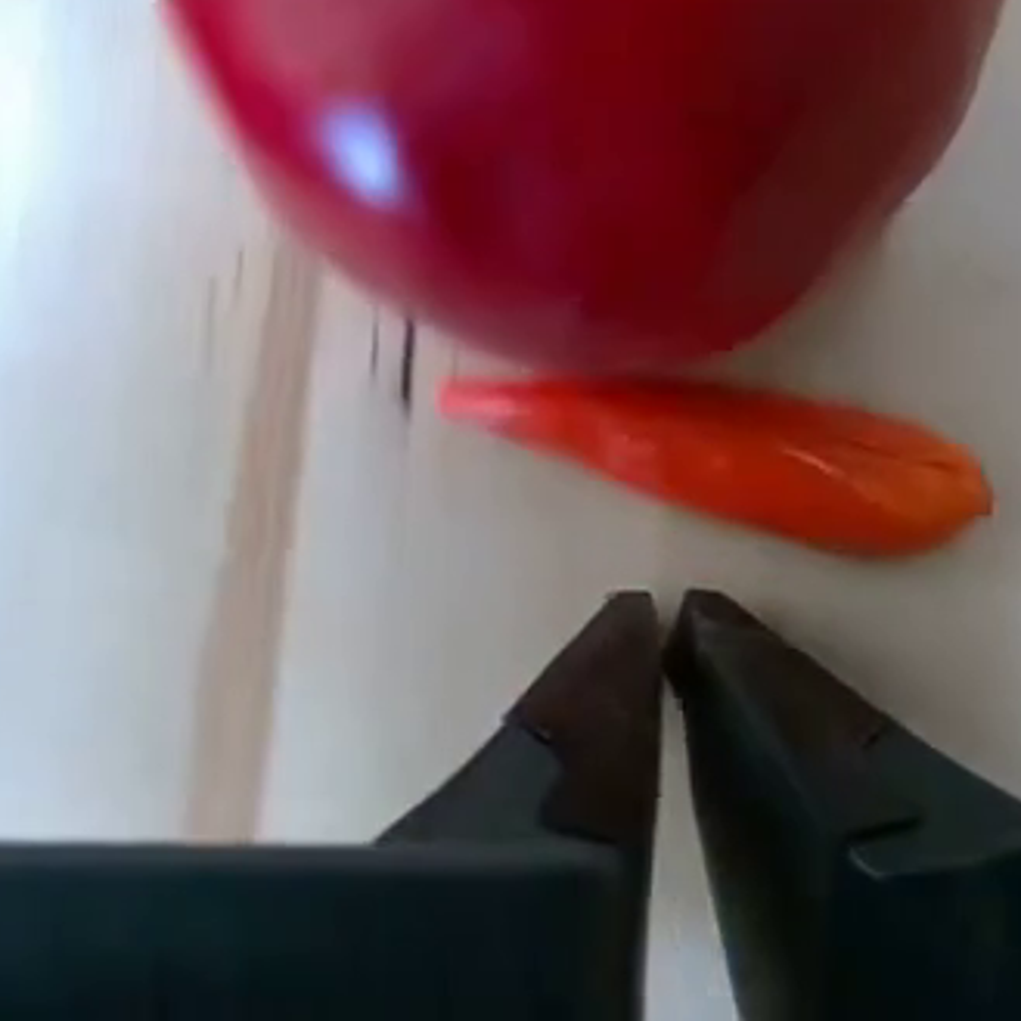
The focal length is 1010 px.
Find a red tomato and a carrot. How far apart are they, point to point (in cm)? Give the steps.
Red tomato: pixel (588, 107), depth ≈ 5.7 cm
Carrot: pixel (836, 476), depth ≈ 9.6 cm
Gap across the image ≈ 3.2 cm
Depth gap = 9.6 - 5.7 = 3.9 cm
Distance = √(gap across the image² + depth gap²) = √(3.2² + 3.9²) = 5.0 cm
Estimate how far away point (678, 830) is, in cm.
10.4
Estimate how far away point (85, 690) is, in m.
0.117
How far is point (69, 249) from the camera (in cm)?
11.9
